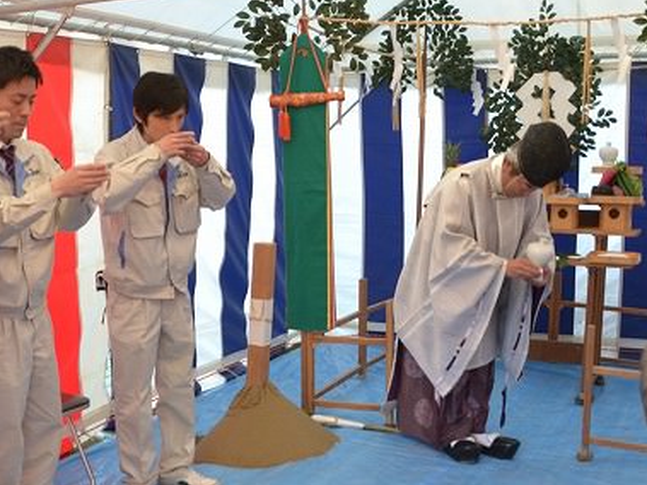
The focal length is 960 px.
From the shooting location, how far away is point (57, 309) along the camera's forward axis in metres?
4.19

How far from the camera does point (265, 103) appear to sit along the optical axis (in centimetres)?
609

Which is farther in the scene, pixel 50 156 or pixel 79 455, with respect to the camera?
pixel 79 455

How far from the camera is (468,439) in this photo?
14.1ft

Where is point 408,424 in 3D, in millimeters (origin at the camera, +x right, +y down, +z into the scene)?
(397, 850, 4497)

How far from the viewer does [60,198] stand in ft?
9.52

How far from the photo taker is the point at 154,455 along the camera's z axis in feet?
12.1

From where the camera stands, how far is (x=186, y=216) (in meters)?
3.66

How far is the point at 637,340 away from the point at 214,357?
8.89 ft

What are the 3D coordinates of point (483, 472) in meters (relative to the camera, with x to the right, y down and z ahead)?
(0.68, 0.98, 4.11)

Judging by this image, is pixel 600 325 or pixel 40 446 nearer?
pixel 40 446

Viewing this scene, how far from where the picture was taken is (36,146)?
10.3ft

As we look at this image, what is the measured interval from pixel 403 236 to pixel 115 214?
337 centimetres

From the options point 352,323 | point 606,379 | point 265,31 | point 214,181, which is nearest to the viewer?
point 214,181

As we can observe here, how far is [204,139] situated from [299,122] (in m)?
1.10

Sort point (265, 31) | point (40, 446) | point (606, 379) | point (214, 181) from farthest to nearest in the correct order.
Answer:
point (606, 379) > point (265, 31) > point (214, 181) > point (40, 446)

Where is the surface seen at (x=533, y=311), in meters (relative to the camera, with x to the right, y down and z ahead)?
(0.95, 0.32, 4.45)

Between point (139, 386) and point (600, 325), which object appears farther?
point (600, 325)

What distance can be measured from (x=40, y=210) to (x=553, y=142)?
200 cm

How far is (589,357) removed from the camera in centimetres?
432

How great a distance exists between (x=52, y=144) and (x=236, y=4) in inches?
58.0

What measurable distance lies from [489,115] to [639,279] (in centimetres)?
141

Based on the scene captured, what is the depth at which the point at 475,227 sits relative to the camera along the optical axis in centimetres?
424
